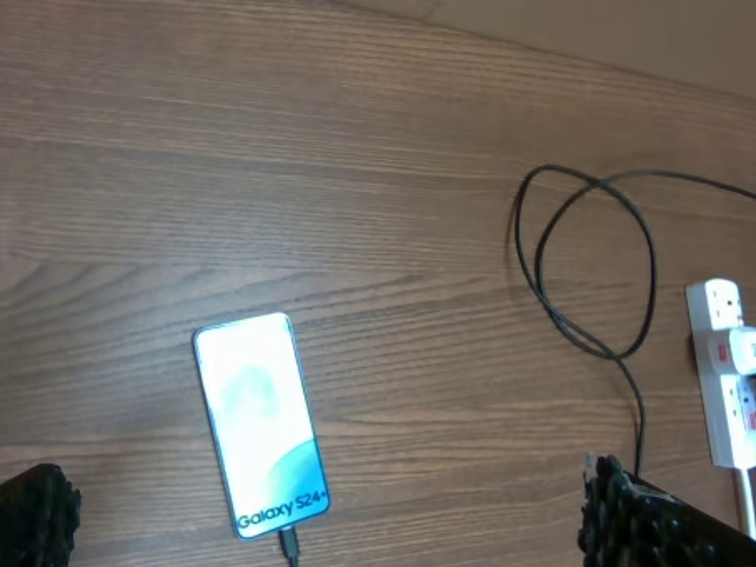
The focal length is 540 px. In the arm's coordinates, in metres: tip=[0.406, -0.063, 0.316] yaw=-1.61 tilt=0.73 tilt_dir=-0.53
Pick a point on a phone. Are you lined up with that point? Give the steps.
Phone: pixel (245, 349)
Where the gripper would land if lowered straight down: (157, 419)
Gap right in the image ≈ 0.061 m
Gap up in the image ≈ 0.053 m
Image right, in the arm's axes = (cos(yaw), sin(yaw)) = (cos(-1.61), sin(-1.61)) = (-0.039, -0.999)
Image up, in the arm's axes = (-sin(yaw), cos(yaw)) = (0.999, -0.039)
Move = gap right * image right + gap up * image up = 0.061 * (-0.039, -0.999) + 0.053 * (0.999, -0.039) = (0.051, -0.063) m
Target = tip + move = (0.406, -0.063) + (0.051, -0.063) = (0.457, -0.126) m
Distance to move = sqrt(0.051^2 + (-0.063)^2) = 0.081 m
Lined up (within 0.02 m)? 0.081 >= 0.02, so no
